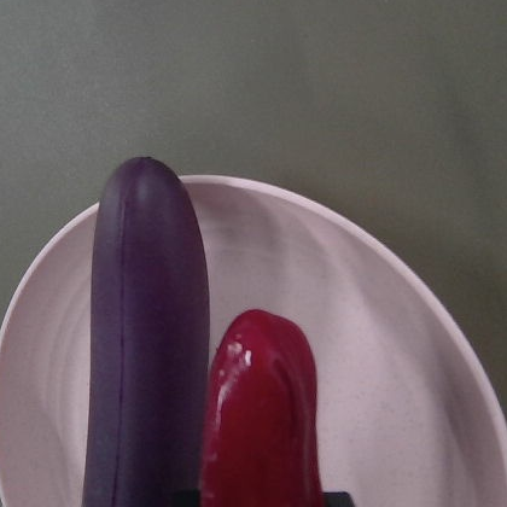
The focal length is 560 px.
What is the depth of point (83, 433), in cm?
24.6
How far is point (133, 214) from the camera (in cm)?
17.3
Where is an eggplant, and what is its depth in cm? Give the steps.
Location: (147, 266)
Edge pixels: (90, 331), (208, 336)
Size in pixels = √((208 − 90)² + (336 − 331)²) = 118 px
Physical size ≈ 3.9 cm
Distance = focal length × physical size / size in pixels = 560 × 3.9 / 118 = 18.5 cm
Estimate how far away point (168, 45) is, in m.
0.228
